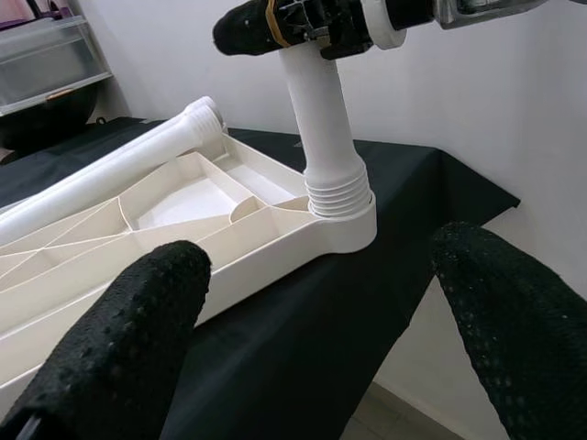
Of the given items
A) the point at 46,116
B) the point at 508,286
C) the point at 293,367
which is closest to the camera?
the point at 508,286

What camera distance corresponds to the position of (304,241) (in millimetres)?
287

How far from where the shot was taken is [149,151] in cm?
44.3

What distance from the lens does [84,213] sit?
1.327 ft

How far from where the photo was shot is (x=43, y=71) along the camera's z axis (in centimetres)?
84.2

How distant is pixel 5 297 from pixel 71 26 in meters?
0.791

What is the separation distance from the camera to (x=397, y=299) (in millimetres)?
340

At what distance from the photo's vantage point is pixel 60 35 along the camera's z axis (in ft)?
2.762

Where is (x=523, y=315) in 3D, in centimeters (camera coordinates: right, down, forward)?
(4.2, 1.7, 6.8)

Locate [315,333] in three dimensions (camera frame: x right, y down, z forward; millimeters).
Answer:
(14, 82, 273)

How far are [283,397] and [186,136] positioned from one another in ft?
1.069

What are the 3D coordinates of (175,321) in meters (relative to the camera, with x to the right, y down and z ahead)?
(-0.025, 0.021, 0.078)

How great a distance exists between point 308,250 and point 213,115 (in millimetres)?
257

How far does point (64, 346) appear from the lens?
0.063 metres

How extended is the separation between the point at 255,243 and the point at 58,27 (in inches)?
33.55

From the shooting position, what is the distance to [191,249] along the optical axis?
0.309 feet

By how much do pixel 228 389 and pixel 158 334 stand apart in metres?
0.181

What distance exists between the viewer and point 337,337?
28.8 centimetres

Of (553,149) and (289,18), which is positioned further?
(553,149)

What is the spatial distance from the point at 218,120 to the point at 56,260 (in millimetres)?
240

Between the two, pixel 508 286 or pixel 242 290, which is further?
pixel 242 290

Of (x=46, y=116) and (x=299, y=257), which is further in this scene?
(x=46, y=116)

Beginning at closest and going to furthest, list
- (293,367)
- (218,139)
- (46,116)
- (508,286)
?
(508,286)
(293,367)
(218,139)
(46,116)
